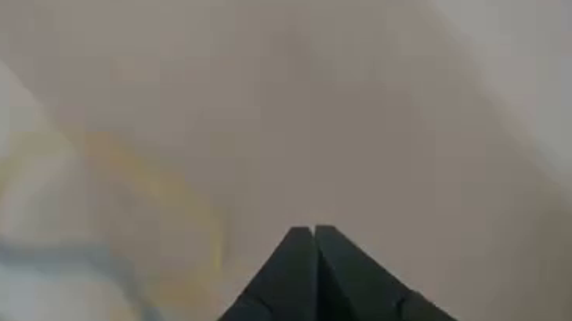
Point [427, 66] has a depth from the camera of 19.2 cm.
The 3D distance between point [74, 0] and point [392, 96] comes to 12.5 cm.
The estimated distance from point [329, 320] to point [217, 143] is 12.6 cm.
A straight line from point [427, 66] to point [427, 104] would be 1.4 cm long.
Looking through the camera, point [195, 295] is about 21.6 cm away.
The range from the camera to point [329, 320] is 8.2 cm.
